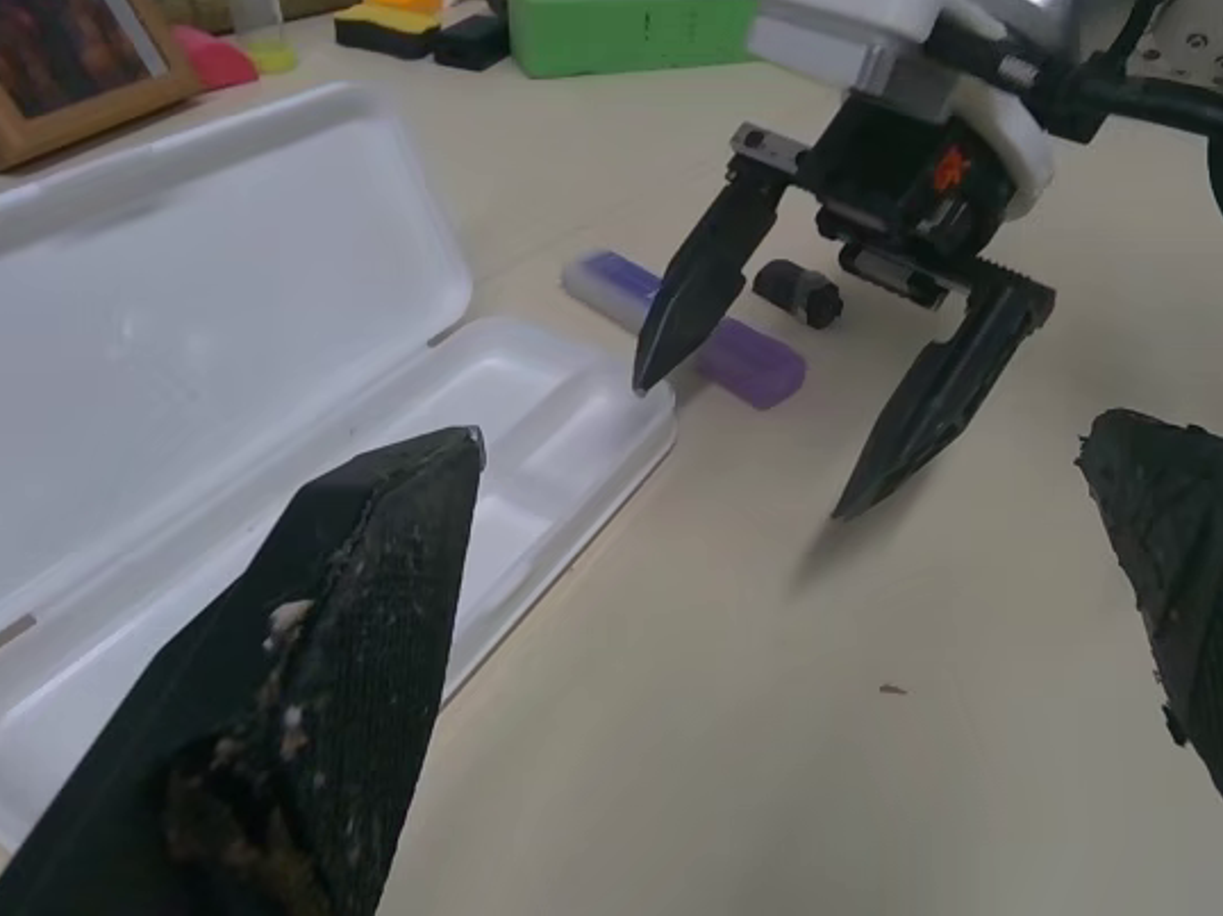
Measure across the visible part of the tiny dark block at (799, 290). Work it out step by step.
Physical size: about 3.9 cm
Edge pixels: (762, 268), (840, 315)
Size in pixels = sqrt((840 - 762)^2 + (315 - 268)^2) = 91 px
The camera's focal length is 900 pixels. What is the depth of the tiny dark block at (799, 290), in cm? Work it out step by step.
Distance from the camera = focal length * physical size / size in pixels = 900 * 3.9 / 91 = 38.6 cm
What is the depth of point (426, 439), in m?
0.094
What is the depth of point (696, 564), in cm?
25.9
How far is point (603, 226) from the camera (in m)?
0.430
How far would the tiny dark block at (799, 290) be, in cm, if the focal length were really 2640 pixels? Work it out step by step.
Distance from the camera = focal length * physical size / size in pixels = 2640 * 3.9 / 91 = 113.1 cm
